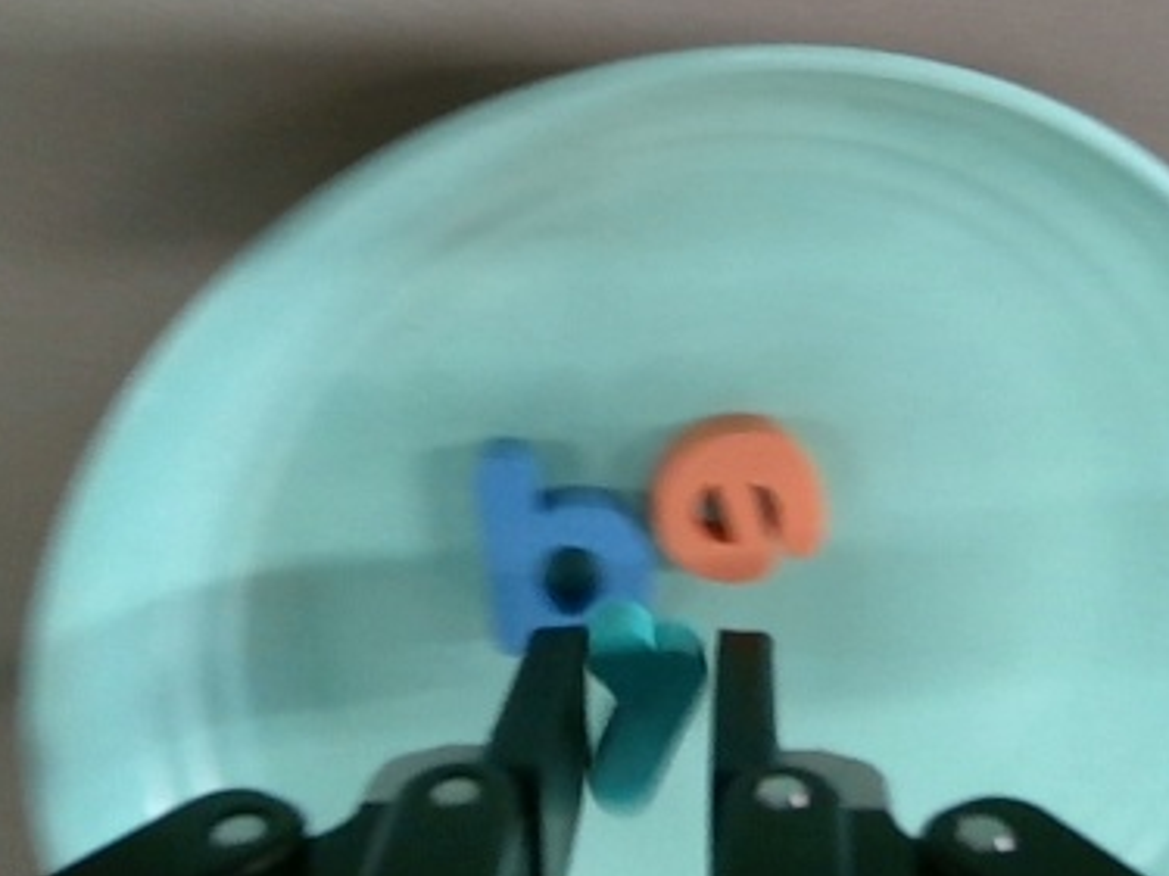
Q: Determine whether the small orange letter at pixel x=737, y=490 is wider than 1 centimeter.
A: Yes.
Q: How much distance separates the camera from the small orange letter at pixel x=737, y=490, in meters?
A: Around 0.183 meters.
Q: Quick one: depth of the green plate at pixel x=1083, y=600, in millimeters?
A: Around 204 millimeters.
